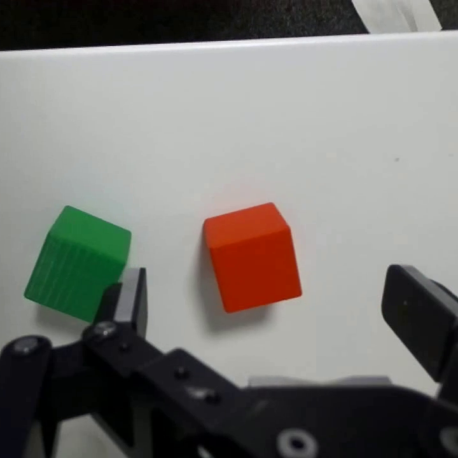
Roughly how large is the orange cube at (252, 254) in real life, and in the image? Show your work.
True size ≈ 6.3 cm
Edges: (241, 210), (265, 304)
Apparent size = √((265 − 241)² + (304 − 210)²) = 97 px
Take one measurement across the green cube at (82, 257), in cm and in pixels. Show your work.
True size ≈ 6.5 cm
Edges: (60, 311), (99, 218)
Apparent size = √((99 − 60)² + (311 − 218)²) = 101 px
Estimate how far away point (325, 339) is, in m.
0.341
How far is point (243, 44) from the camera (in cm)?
26.5
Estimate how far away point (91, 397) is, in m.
0.112
